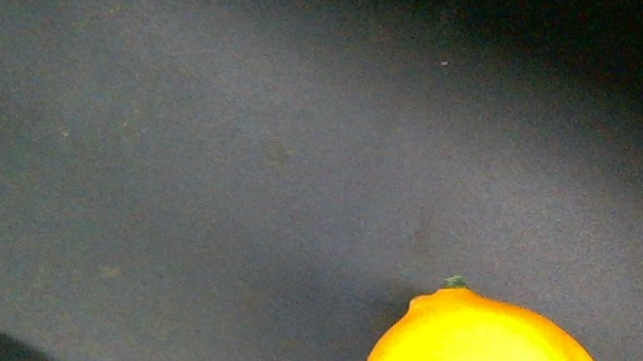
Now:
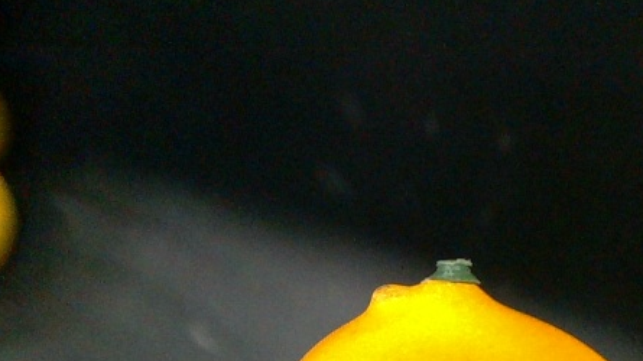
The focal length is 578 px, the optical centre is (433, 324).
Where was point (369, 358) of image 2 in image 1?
moved
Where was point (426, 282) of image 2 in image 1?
moved
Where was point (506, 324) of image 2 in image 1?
moved
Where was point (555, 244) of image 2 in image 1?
out of view
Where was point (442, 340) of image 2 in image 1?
moved
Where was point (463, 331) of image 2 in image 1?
moved
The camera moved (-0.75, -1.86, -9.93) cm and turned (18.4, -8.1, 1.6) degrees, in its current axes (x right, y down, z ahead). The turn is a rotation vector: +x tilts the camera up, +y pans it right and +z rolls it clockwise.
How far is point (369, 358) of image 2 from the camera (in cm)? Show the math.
Same point in image 1: it moved, so can't triangulate
Depth by eye ≈ 7.2 cm
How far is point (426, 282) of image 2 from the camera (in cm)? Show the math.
Same point in image 1: it moved, so can't triangulate
Depth by eye ≈ 8.3 cm
